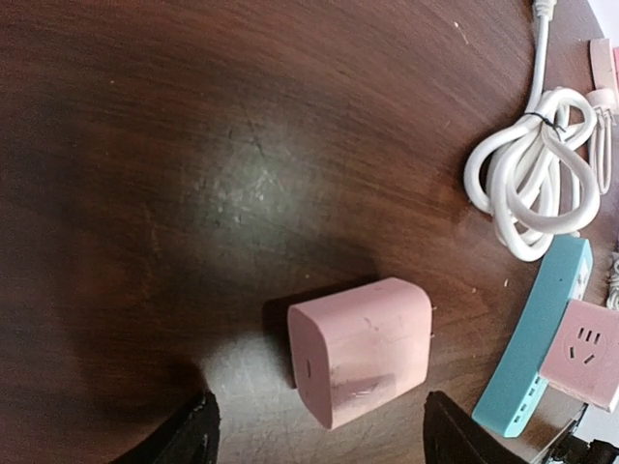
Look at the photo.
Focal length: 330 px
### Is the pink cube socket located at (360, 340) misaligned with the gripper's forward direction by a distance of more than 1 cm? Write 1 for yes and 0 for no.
1

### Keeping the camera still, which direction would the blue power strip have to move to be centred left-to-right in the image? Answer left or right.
left

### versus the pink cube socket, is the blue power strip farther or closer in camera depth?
farther

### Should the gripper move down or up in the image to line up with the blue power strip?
down

